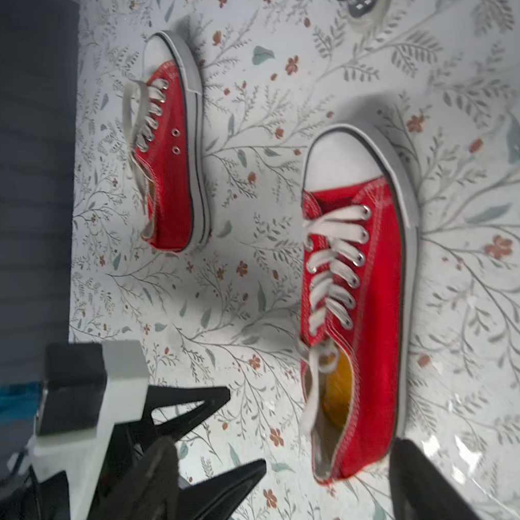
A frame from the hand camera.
sideways move to the yellow-orange insole near (339, 388): Right 1.4in
